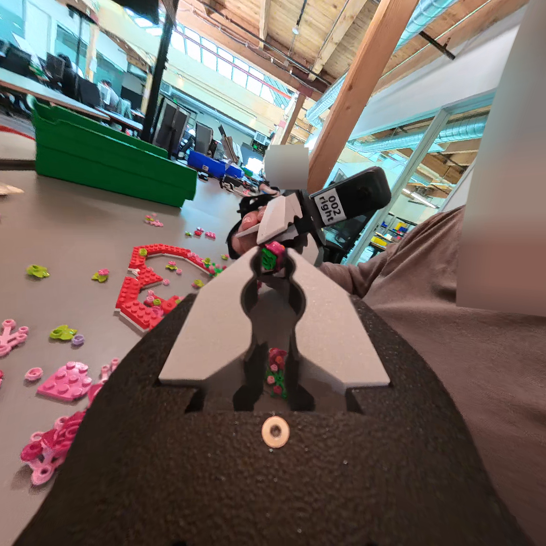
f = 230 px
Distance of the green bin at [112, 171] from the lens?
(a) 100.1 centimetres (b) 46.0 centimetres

b

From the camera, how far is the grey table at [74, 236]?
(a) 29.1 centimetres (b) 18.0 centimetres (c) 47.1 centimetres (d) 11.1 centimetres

a

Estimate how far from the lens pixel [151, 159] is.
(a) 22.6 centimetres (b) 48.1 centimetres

b

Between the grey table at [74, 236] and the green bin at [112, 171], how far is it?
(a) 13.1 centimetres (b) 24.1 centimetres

b

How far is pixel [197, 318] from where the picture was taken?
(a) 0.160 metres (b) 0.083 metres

b

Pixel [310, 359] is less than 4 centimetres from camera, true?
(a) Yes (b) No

b

